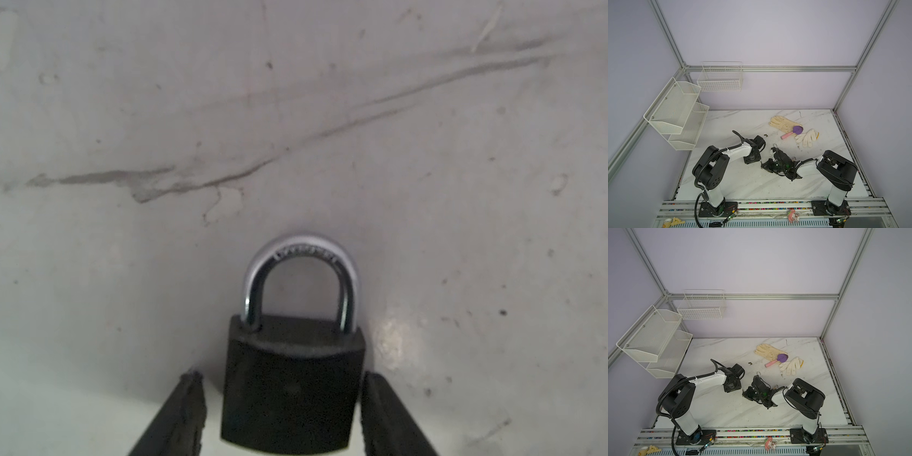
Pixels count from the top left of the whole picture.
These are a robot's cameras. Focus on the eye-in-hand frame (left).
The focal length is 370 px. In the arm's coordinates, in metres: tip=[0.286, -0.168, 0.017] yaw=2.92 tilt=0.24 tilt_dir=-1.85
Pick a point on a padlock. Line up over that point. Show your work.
Padlock: pixel (292, 392)
Where the gripper would land: (284, 401)
Offset right in the picture ≈ 0.002 m
Offset up in the picture ≈ 0.008 m
Picture right, in the arm's axes = (cos(yaw), sin(yaw)) = (cos(2.92), sin(2.92)) = (-0.976, 0.220)
Picture up, in the arm's axes = (-sin(yaw), cos(yaw)) = (-0.220, -0.976)
Move = offset right × picture right + offset up × picture up = 0.002 × (-0.976, 0.220) + 0.008 × (-0.220, -0.976) = (-0.004, -0.007) m
Goal = tip + move = (0.286, -0.168) + (-0.004, -0.007) = (0.282, -0.175) m
Length of the move = √((-0.004)² + (-0.007)²) = 0.008 m
Already lined up (within 0.02 m)? 0.008 < 0.02, so yes
